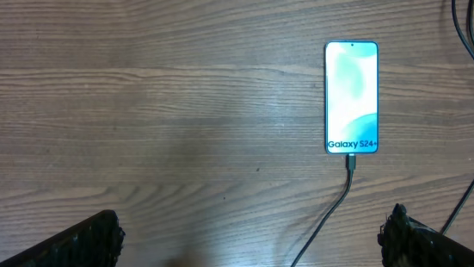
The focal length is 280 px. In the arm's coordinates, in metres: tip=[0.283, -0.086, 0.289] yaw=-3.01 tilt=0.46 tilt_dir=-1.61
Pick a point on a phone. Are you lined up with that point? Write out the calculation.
Phone: at (351, 54)
Going straight down, the gripper lands at: (238, 150)
Error right in the image: about 0.156 m
Error up in the image: about 0.136 m
Image right, in the arm's axes = (cos(yaw), sin(yaw)) = (cos(-3.01), sin(-3.01)) = (-0.991, -0.131)
Image up, in the arm's axes = (-sin(yaw), cos(yaw)) = (0.131, -0.991)
Move = error right * image right + error up * image up = 0.156 * (-0.991, -0.131) + 0.136 * (0.131, -0.991) = (-0.137, -0.155) m
New position = tip + move = (0.283, -0.086) + (-0.137, -0.155) = (0.146, -0.241) m
Length of the move = sqrt((-0.137)^2 + (-0.155)^2) = 0.207 m
Lined up (within 0.02 m)? 0.207 >= 0.02, so no
